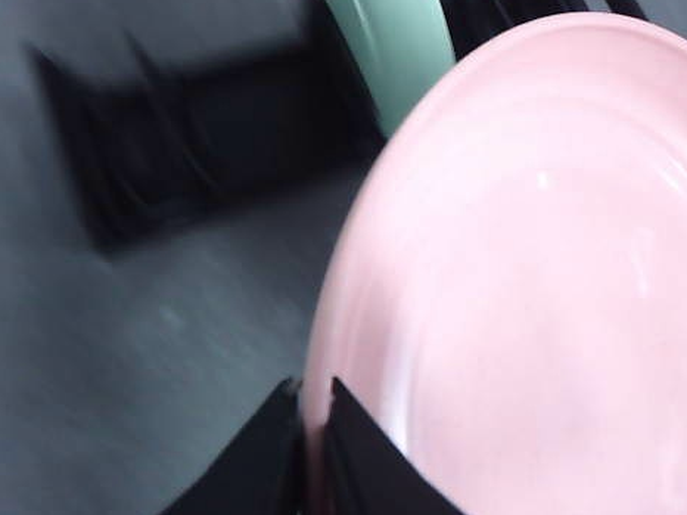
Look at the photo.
Point to a pink plate. Format: JSON -> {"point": [568, 326]}
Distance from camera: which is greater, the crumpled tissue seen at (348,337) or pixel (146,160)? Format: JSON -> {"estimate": null}
